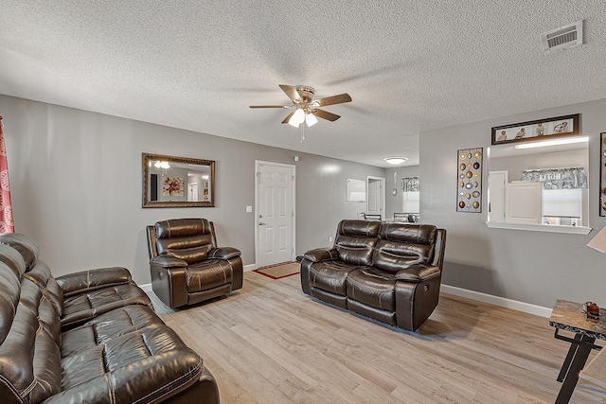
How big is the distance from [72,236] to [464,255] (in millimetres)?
5046

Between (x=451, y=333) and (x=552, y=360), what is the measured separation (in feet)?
2.37

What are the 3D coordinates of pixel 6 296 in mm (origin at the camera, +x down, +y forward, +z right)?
(392, 1109, -1230)

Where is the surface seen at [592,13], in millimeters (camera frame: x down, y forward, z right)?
(-1092, 1552, 1677)

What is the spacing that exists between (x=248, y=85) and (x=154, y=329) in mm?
2144

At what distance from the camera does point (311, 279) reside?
340 cm

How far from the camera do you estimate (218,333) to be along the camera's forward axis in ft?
8.57

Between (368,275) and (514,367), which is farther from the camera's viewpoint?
(368,275)

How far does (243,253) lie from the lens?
489 cm

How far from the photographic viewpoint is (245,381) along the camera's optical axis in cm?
192

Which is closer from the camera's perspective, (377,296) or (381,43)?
(381,43)

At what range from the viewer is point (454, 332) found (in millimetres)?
2621

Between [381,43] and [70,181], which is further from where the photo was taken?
[70,181]

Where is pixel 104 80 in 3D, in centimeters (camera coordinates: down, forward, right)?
(-112, 247, -183)

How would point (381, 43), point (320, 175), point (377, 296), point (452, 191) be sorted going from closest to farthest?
point (381, 43) < point (377, 296) < point (452, 191) < point (320, 175)

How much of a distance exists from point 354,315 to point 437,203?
82.7 inches

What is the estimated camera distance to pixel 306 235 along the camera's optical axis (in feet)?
20.0

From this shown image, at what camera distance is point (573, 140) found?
9.90 ft

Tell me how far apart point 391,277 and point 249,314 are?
1.65 metres

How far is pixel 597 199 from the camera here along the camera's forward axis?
9.11 ft

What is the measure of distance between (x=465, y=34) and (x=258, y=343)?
9.46 ft

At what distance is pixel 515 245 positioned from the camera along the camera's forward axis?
3301 mm

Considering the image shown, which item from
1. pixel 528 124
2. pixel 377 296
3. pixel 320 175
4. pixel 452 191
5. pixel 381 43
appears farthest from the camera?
pixel 320 175
